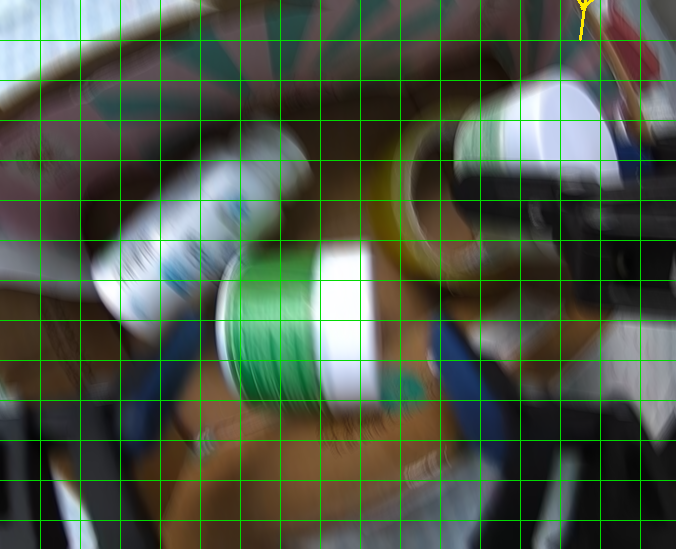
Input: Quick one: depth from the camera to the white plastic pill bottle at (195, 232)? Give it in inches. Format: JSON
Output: {"estimate_in": 5}
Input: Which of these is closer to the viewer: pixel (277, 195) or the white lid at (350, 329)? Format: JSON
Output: {"estimate": "white lid at (350, 329)"}
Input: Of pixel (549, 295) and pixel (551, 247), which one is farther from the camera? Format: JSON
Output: {"estimate": "pixel (549, 295)"}
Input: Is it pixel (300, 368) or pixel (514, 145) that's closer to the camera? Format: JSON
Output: {"estimate": "pixel (514, 145)"}
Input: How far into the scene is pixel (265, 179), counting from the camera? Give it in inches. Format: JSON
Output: {"estimate_in": 6}
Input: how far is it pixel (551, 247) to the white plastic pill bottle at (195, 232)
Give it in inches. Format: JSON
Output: {"estimate_in": 5}
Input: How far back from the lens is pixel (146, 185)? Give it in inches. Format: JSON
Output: {"estimate_in": 6}
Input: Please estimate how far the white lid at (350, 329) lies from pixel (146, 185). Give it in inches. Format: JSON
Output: {"estimate_in": 5}
